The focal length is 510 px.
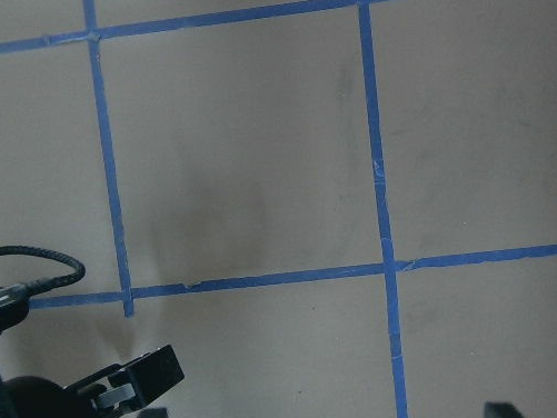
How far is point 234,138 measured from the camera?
0.472 metres

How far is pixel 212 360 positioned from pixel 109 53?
0.299 metres

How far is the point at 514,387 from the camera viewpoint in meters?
0.470

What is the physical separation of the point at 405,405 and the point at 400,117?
10.56 inches

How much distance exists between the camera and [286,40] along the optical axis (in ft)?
1.522

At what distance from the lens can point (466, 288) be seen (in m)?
0.467

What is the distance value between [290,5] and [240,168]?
0.496 ft

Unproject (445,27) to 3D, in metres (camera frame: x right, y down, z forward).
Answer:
(0.147, -0.160, 0.455)

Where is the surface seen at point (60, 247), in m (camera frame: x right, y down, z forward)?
(-0.205, 0.036, 0.487)

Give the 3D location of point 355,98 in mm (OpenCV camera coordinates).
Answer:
(69, -99, 464)

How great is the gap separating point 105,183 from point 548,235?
0.409 metres

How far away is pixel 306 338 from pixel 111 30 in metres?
0.333

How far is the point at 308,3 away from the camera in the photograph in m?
0.461

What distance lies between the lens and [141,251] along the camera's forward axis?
0.483 meters

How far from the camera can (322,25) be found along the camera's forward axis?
461 millimetres

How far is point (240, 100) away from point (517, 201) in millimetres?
266

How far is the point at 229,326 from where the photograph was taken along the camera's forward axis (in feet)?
1.581

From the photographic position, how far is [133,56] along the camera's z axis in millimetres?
473
